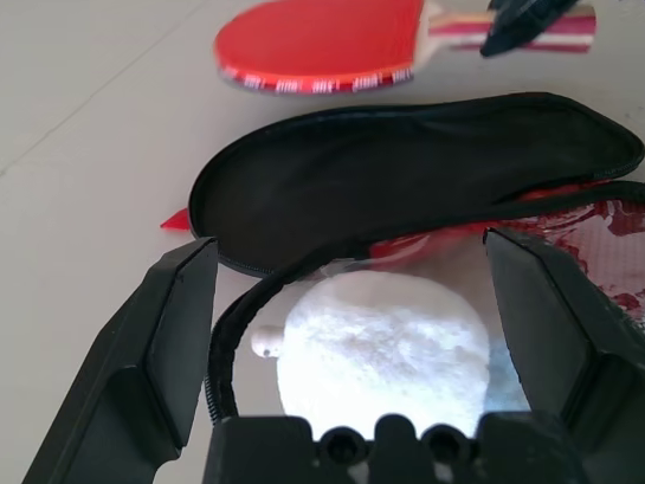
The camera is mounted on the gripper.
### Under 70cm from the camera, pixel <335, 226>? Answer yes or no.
yes

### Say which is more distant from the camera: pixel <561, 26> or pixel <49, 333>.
pixel <561, 26>

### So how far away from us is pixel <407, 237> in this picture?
26cm

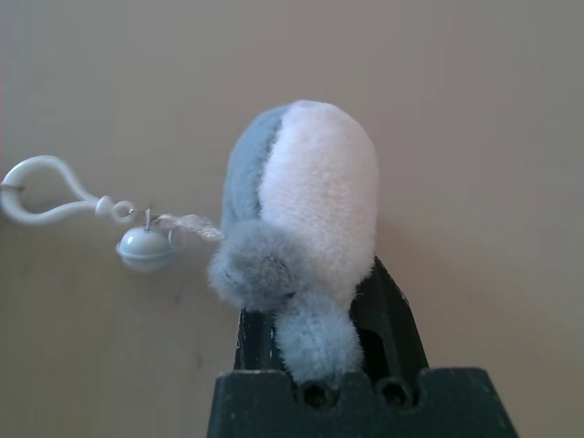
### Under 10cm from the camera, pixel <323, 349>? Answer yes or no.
yes

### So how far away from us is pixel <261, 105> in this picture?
18cm

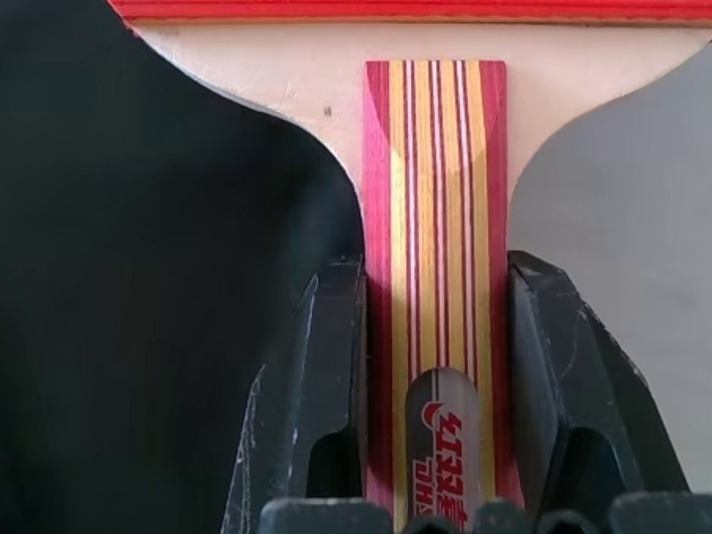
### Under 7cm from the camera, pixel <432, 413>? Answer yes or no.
no

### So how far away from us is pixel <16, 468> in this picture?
17cm

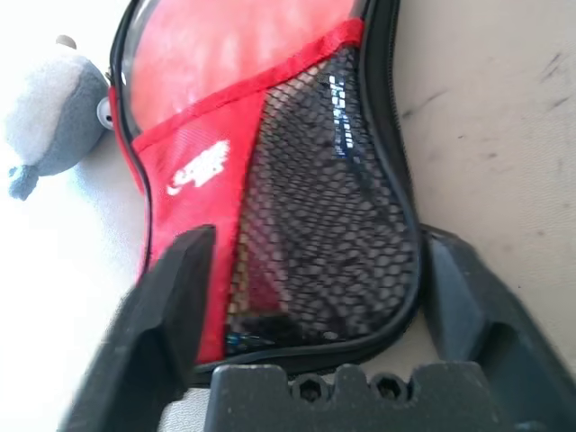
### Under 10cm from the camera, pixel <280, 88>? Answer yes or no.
no

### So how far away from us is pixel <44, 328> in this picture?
21cm

